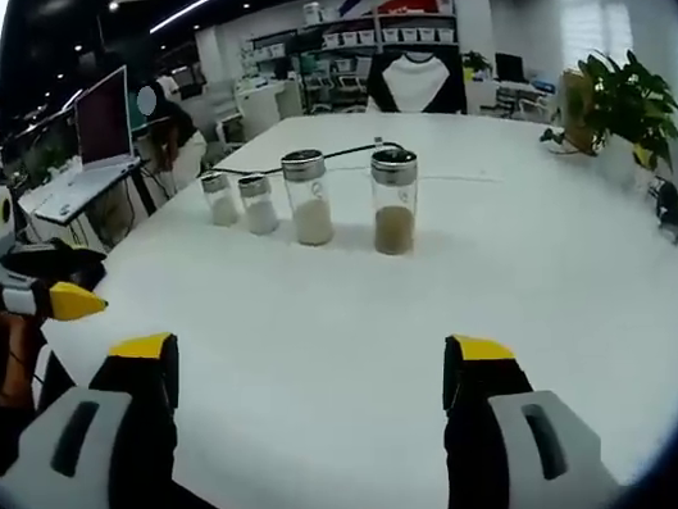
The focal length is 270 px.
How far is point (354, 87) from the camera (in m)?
3.92
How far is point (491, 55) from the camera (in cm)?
314.7
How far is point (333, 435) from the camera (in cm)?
16.4
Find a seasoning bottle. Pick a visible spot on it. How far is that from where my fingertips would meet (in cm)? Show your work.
Where the fingertips would meet: at (333, 328), depth ≈ 12.8 cm
Seasoning bottle: at (304, 167), depth ≈ 32.0 cm
Ahead = object depth − fingertip depth = 32.0 − 12.8 = 19.2 cm
Right of the fingertips ≈ -1.9 cm
Down from the fingertips ≈ -11.7 cm
Straight-line distance = √(ahead² + right² + down²) = √(19.2² + (-1.9)² + (-11.7)²) = 22.6 cm
